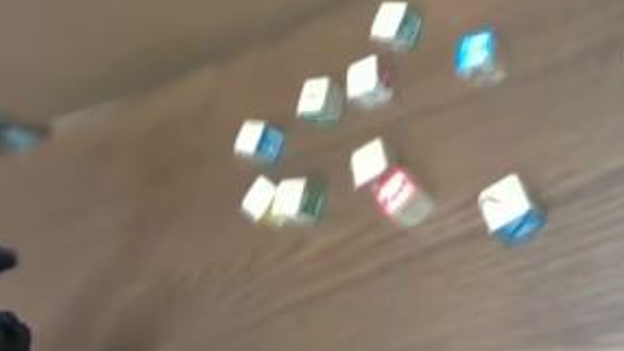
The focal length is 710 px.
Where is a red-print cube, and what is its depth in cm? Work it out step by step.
Position in the image: (400, 197)
Edge pixels: (380, 178), (421, 219)
Apparent size = √((421 - 380)² + (219 - 178)²) = 58 px
Physical size ≈ 4.6 cm
Distance from the camera = focal length · physical size / apparent size = 710 · 4.6 / 58 = 56.3 cm
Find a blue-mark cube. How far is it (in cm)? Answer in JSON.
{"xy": [260, 140], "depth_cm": 67.7}
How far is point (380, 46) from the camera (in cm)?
68.6
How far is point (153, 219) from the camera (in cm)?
76.4
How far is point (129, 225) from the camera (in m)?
0.78
